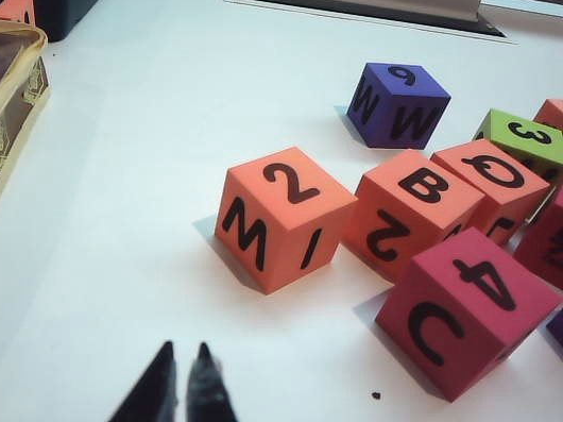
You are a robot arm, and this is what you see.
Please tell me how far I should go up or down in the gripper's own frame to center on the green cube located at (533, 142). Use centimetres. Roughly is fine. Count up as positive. -7
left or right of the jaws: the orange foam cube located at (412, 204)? right
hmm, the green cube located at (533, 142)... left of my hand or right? right
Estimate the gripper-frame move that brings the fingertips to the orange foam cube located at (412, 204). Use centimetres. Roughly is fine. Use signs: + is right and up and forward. (10, -6, 15)
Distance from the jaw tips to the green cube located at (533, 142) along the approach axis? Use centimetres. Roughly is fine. 24
